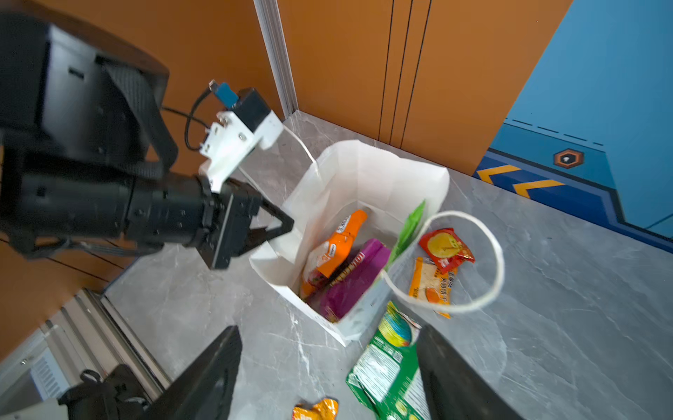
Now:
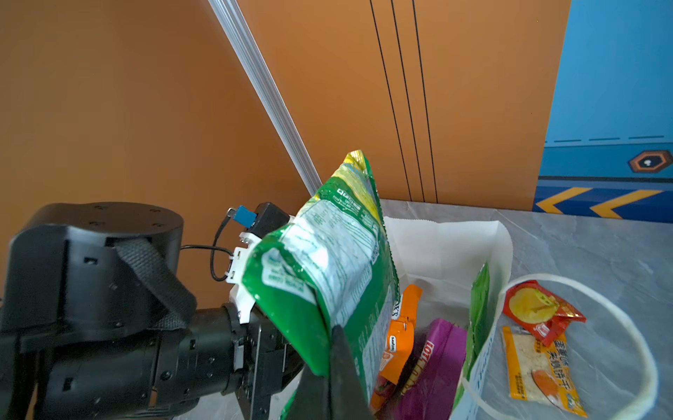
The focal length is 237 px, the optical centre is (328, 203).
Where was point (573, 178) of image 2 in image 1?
[512, 156]
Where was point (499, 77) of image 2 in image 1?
[495, 38]
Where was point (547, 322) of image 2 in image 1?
[449, 258]
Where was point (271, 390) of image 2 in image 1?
[233, 248]
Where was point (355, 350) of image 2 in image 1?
moved
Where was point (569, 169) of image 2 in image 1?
[512, 148]
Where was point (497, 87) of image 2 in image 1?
[489, 49]
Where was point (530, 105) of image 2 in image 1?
[508, 78]
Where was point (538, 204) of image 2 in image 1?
[479, 172]
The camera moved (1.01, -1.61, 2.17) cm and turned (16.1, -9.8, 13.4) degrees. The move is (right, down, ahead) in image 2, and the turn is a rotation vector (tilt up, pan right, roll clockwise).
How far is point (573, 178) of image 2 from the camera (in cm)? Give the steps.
Match in image 1: (512, 156)
Lens distortion: small
With the camera's turn undone = (512, 156) rotated by (-16.1, 9.8, -13.4) degrees = (566, 170)
Parallax in y = 170 - 178 = -8 px, too small to triangulate
Estimated depth ≈ 45.9 cm
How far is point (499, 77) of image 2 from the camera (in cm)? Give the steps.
Match in image 1: (495, 38)
Lens distortion: small, but non-square pixels can throw off triangulation
Estimated depth ≈ 41.4 cm
